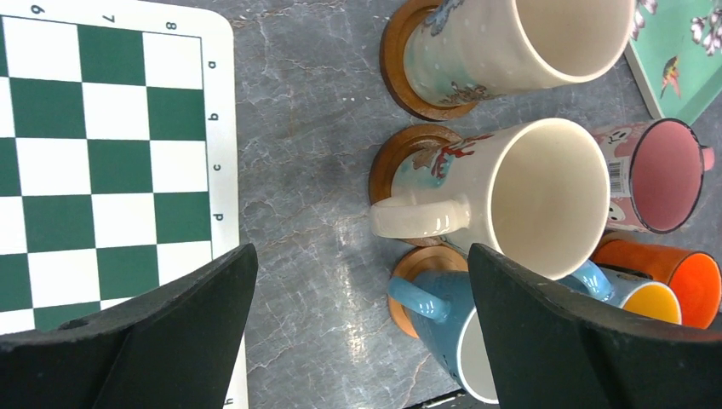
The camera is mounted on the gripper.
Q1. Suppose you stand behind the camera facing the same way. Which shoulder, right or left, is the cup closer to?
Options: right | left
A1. right

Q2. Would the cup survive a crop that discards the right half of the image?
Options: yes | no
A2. no

